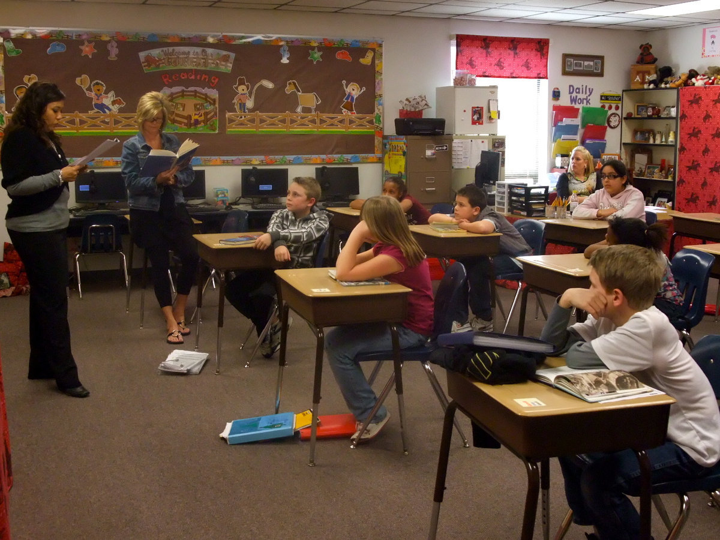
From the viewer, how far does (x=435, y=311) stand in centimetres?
302

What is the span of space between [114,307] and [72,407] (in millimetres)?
2447

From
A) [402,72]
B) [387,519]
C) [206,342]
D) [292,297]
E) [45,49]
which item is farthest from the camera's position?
[402,72]

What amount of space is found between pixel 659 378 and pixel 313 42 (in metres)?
6.65

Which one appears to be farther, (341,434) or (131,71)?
(131,71)

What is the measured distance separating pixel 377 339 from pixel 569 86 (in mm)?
7233

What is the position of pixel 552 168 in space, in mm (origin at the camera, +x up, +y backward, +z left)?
(1309, -9320, -2484)

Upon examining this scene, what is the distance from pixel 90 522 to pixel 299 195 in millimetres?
2228

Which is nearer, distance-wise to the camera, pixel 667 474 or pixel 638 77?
pixel 667 474

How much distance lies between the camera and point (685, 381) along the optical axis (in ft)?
6.24

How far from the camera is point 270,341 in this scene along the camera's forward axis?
14.7 feet

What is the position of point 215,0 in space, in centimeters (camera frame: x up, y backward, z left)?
(263, -707, 141)

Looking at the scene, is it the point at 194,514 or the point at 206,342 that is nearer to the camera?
the point at 194,514

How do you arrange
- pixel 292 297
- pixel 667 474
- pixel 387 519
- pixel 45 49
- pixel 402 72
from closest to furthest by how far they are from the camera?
pixel 667 474 < pixel 387 519 < pixel 292 297 < pixel 45 49 < pixel 402 72

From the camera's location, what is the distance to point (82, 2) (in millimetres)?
6910

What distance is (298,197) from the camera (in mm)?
4211

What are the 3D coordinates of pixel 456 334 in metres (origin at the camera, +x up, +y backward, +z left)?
(-0.17, -1.88, -0.25)

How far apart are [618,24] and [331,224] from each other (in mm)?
4967

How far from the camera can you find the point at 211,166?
7613 mm

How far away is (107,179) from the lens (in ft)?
22.8

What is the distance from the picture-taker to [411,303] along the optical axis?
10.2ft

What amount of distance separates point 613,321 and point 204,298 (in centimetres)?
468

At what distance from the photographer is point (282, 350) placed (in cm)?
325
